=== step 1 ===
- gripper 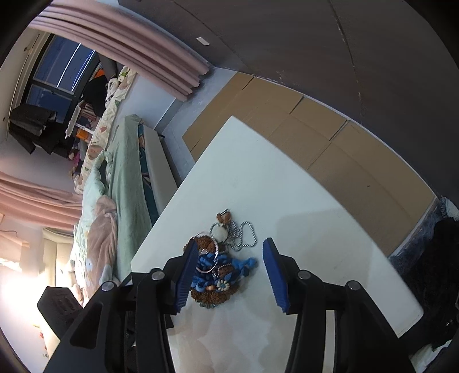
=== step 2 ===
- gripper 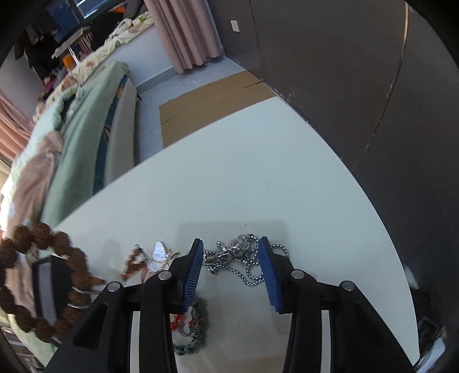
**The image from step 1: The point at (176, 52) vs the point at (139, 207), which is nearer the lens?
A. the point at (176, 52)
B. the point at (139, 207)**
B.

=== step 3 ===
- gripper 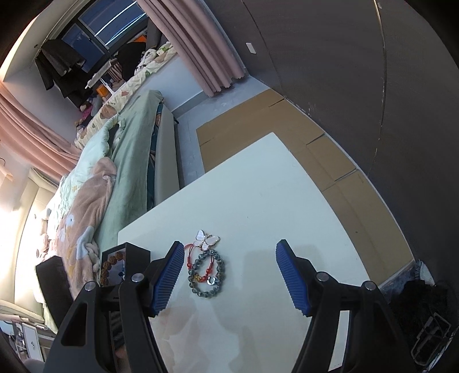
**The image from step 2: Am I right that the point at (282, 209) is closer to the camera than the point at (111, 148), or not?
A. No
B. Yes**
B.

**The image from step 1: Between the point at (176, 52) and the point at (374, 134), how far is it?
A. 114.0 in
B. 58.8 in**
B.

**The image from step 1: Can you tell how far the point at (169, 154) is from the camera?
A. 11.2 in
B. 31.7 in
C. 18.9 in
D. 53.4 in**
D.

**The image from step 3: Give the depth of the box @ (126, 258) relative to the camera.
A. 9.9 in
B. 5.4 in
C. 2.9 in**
A.

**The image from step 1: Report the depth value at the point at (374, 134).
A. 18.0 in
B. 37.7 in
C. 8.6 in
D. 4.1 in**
A.

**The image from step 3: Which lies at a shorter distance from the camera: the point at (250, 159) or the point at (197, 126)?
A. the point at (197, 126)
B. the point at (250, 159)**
B.

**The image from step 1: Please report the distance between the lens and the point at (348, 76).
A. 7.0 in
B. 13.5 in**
B.

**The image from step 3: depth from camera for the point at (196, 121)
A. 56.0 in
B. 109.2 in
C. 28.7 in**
A.

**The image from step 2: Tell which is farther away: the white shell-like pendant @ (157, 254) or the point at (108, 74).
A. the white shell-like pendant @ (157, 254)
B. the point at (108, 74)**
B.

